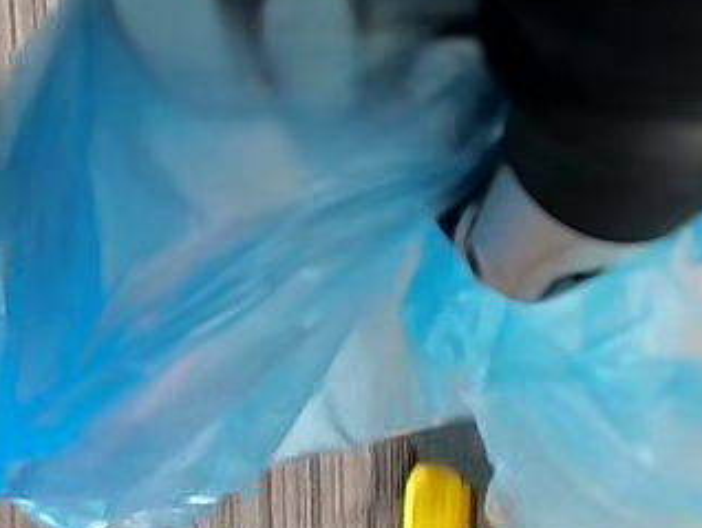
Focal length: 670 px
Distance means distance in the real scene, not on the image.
(1) Please give distance of point x=681, y=133 from point x=266, y=122. No need to be exact.
Solution: Roughly 0.06 m.
(2) Camera-to-point x=400, y=197 range? No need to be exact.
Solution: Roughly 0.11 m.
(3) Distance between point x=438, y=467 and point x=528, y=142 please
No need to be exact.
Solution: Roughly 0.69 m.
(4) From where the camera is, is point x=438, y=467 the more distant one compared to point x=528, y=142? (yes/no)
Solution: Yes.
(5) Has point x=266, y=122 got more than 0.19 m of space between it and the camera? (yes/no)
Solution: No.
